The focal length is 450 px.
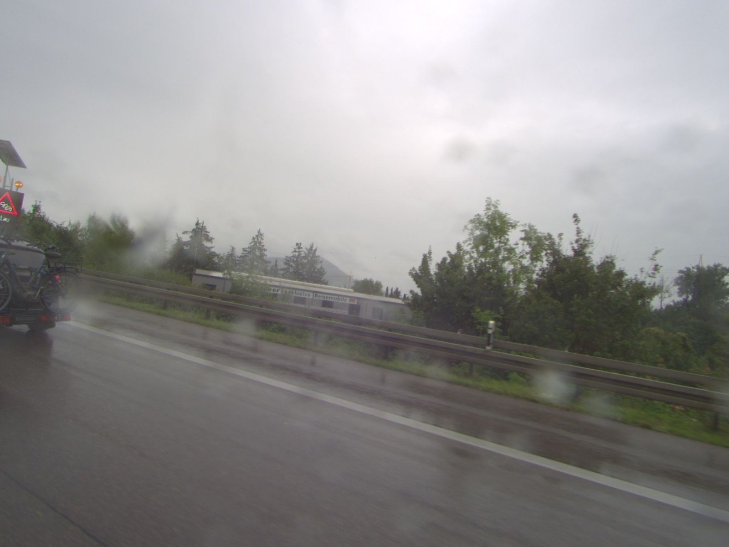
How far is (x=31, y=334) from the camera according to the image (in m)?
5.96

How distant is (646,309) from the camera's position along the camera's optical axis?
52.2 feet

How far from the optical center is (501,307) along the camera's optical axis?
19.0 meters

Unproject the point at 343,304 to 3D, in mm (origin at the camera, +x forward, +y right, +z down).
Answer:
(79293, -3743, 5267)

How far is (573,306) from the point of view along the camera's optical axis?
16241 mm

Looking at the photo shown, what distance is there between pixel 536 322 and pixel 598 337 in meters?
2.22

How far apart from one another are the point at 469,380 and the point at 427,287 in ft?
33.1

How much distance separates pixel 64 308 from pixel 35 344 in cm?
60

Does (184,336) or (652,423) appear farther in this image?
(184,336)

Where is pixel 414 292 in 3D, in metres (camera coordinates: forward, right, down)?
(22.24, 2.47, 0.92)

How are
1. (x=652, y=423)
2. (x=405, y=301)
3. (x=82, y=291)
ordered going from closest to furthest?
(x=82, y=291) < (x=652, y=423) < (x=405, y=301)

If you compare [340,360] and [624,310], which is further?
[624,310]

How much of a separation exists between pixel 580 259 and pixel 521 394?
866cm

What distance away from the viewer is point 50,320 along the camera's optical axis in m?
6.22

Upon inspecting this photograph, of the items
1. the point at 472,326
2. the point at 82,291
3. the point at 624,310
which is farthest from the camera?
the point at 472,326

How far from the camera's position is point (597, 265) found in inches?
554

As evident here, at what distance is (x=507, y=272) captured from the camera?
15809mm

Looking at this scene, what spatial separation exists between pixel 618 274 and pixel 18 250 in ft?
47.5

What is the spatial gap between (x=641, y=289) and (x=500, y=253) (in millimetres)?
4603

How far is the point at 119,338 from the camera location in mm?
7086

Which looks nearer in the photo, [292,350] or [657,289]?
[292,350]

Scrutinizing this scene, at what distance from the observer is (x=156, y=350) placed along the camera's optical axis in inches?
293

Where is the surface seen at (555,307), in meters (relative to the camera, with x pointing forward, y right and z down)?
(14.14, 5.94, 1.03)
